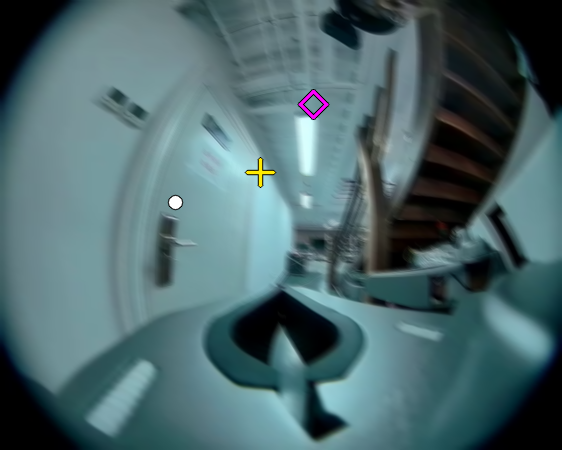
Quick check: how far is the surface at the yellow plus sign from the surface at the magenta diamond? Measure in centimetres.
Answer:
The distance of the surface at the yellow plus sign from the surface at the magenta diamond is about 98.2 centimeters.
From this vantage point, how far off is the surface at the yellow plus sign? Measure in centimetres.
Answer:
The depth of the surface at the yellow plus sign is 153.4 centimeters.
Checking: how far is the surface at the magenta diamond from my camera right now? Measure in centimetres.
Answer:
The depth of the surface at the magenta diamond is 111.4 centimeters.
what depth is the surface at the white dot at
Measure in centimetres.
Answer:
The distance between the lens and the surface at the white dot is 53.3 centimeters.
